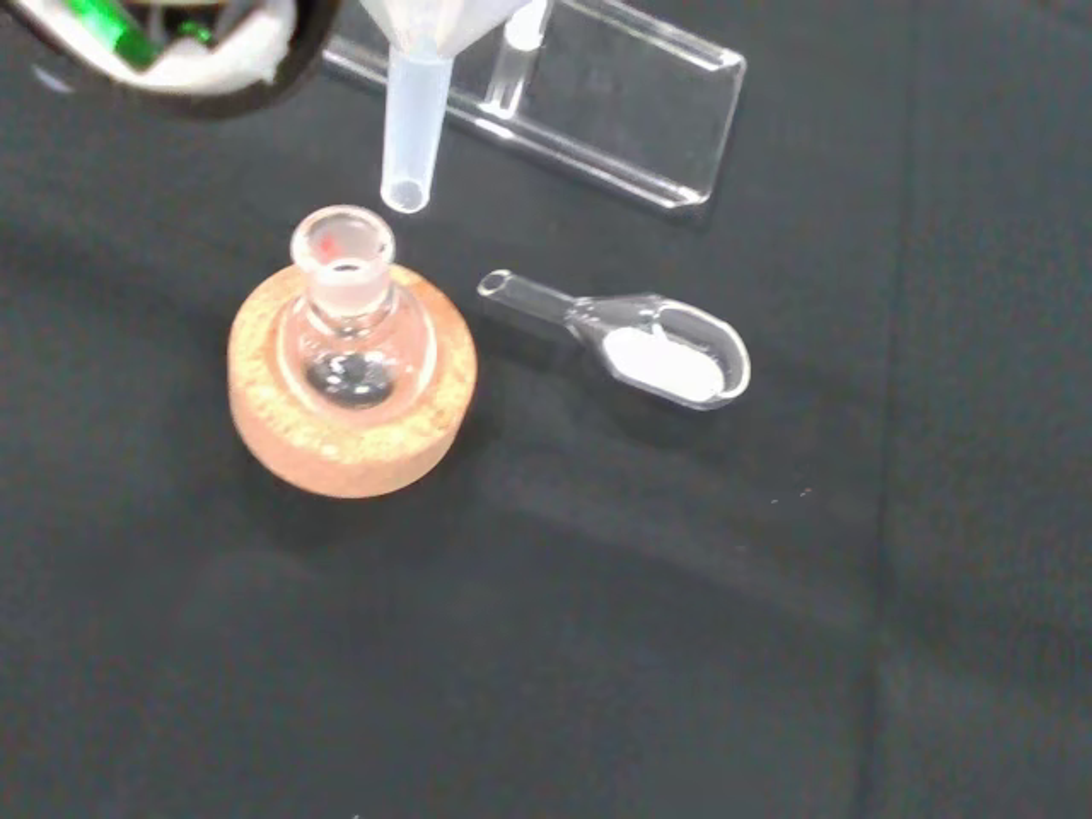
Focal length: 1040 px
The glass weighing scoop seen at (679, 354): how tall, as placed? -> 1.0 inches
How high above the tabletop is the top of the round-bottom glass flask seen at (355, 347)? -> 3.5 inches
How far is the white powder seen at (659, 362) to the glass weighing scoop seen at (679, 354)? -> 0.3 inches
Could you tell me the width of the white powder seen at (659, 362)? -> 0.8 inches
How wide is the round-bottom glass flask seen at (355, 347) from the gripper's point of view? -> 1.8 inches
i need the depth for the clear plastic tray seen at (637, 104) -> 18.3 inches
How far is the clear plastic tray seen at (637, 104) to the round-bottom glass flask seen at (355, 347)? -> 8.3 inches
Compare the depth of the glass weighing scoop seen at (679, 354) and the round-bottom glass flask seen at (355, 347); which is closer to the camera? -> The round-bottom glass flask
